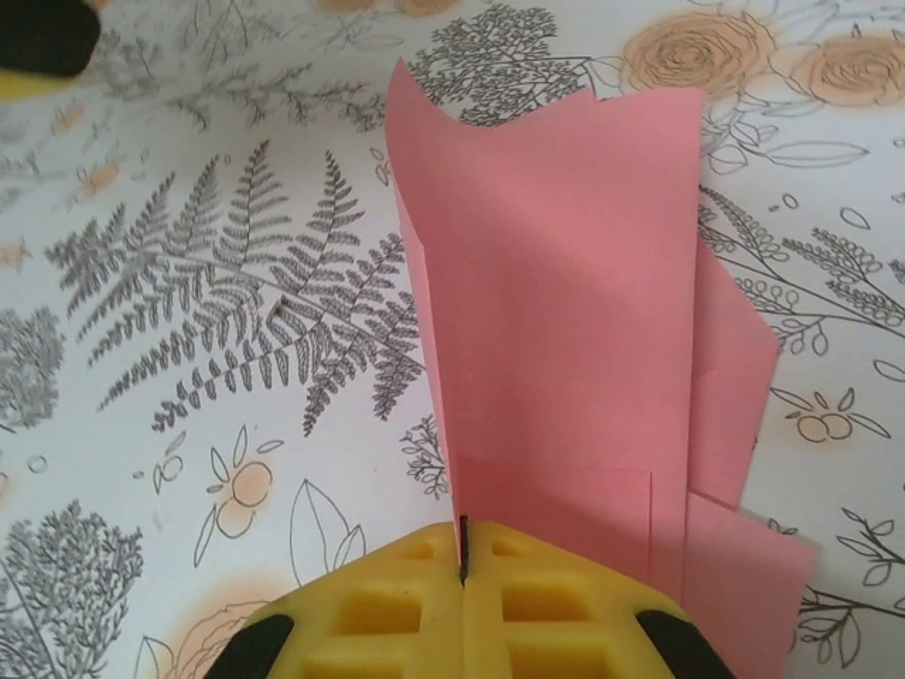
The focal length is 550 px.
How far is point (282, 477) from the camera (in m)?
0.127
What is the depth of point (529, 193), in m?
0.132
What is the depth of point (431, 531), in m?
0.085
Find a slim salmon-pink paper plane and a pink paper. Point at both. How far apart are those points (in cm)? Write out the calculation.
Slim salmon-pink paper plane: pixel (601, 361), depth ≈ 11.1 cm
Pink paper: pixel (745, 572), depth ≈ 9.1 cm
Offset in the image plane ≈ 3.9 cm
Depth offset = 11.1 − 9.1 = 2.0 cm
Distance = √(offset in the image plane² + depth offset²) = √(3.9² + 2.0²) = 4.4 cm
